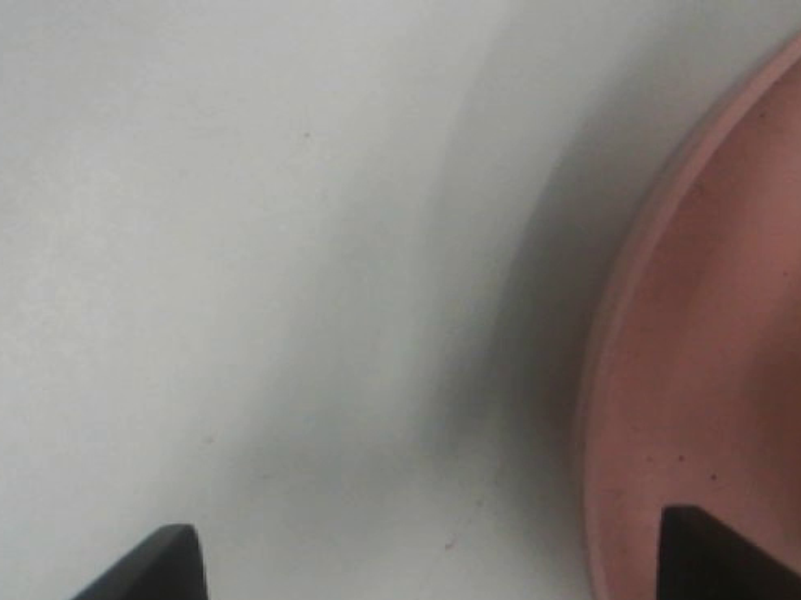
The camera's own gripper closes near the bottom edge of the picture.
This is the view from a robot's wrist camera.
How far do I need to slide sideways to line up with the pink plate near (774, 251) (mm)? Right 80 mm
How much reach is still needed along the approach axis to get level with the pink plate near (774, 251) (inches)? 2.9 in
